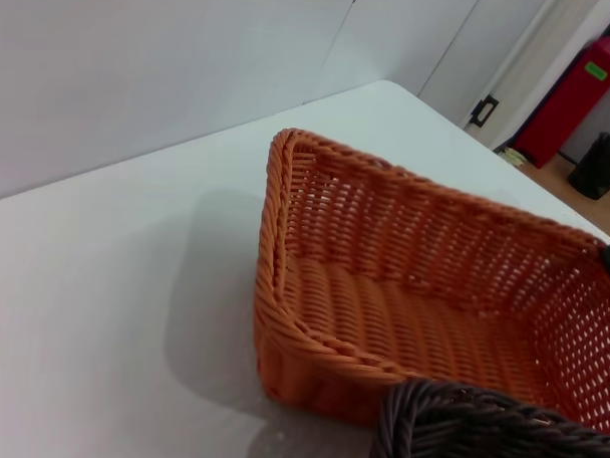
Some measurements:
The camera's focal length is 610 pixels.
**Give me the range from the camera to the red cabinet at 576,96.**
242.1 cm

**Give me the range from the camera to the spot at pixel 34,134.**
37.0 cm

**Give me the range from the camera to the spot at pixel 324,180.**
44.7 cm

**Give me the range from the camera to the spot at pixel 608,374.**
44.1 cm

**Give me the range from the camera to the spot at pixel 298,119.**
64.9 cm

**Give me the range from the camera to the spot at pixel 80,130.**
40.1 cm

**distance the spot at pixel 298,119 and the spot at pixel 192,271**
28.1 cm

